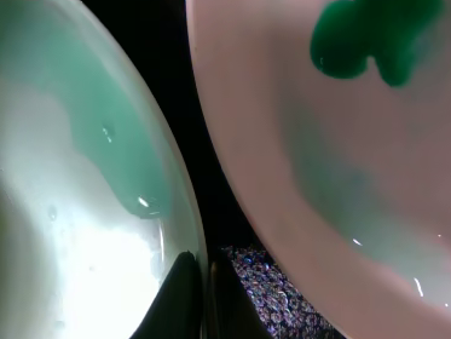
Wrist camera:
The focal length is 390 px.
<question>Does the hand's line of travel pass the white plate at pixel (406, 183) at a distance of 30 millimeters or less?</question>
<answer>no</answer>
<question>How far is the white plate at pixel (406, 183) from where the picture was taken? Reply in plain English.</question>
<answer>92 millimeters, roughly.</answer>
